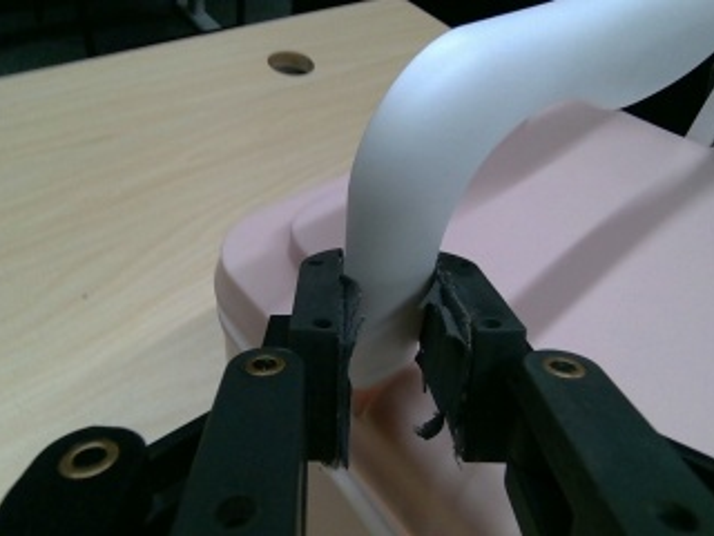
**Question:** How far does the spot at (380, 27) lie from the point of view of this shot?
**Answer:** 0.598 metres

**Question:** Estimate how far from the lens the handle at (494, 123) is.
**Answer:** 0.087 metres

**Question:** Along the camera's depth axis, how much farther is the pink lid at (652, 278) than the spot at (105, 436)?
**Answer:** 0.101 metres

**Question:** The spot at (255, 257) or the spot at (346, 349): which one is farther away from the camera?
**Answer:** The spot at (255, 257)

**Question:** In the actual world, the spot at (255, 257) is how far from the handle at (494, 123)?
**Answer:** 0.099 metres

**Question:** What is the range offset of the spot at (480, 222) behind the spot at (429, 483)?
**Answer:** 0.090 metres

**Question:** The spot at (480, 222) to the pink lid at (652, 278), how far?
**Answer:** 0.059 metres

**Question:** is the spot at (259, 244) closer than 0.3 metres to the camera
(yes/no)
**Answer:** Yes

